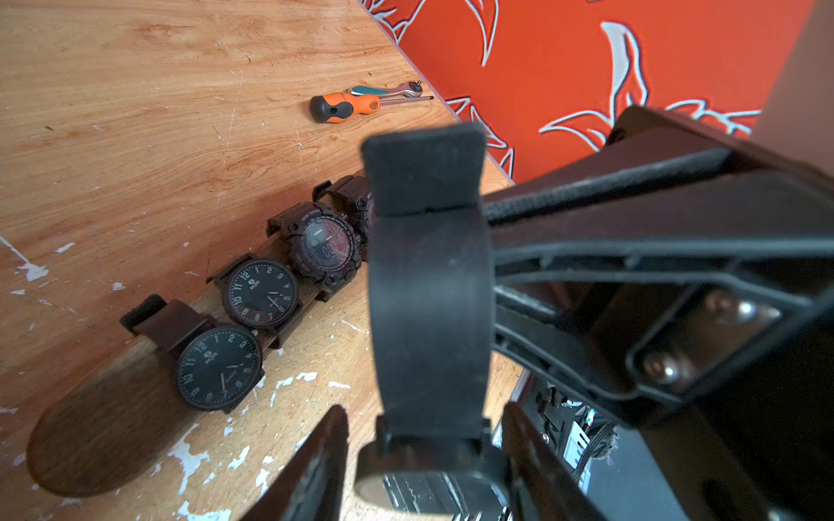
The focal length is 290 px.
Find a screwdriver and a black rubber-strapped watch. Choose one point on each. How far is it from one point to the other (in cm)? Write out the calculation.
Screwdriver: at (334, 107), depth ≈ 36.9 cm
Black rubber-strapped watch: at (322, 257), depth ≈ 19.8 cm
Offset in the image plane ≈ 18.0 cm
Depth offset = 36.9 - 19.8 = 17.1 cm
Distance = √(offset in the image plane² + depth offset²) = √(18.0² + 17.1²) = 24.8 cm
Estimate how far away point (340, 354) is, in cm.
26.9
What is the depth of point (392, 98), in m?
0.483
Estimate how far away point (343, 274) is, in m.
0.209
